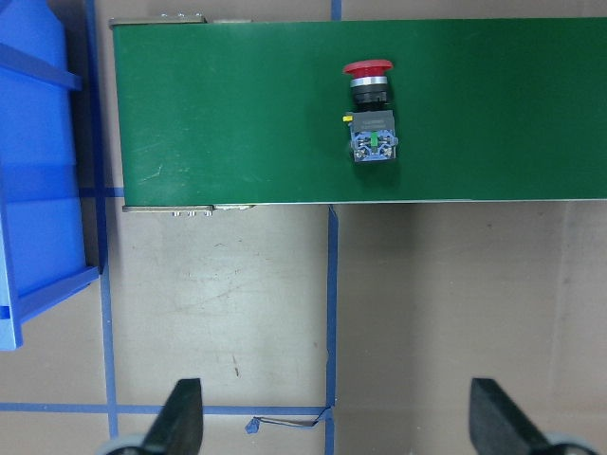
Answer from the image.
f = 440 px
fingertip-to-red-capped button lateral offset	3.3 cm right
forward fingertip travel left to the red-capped button	22.3 cm
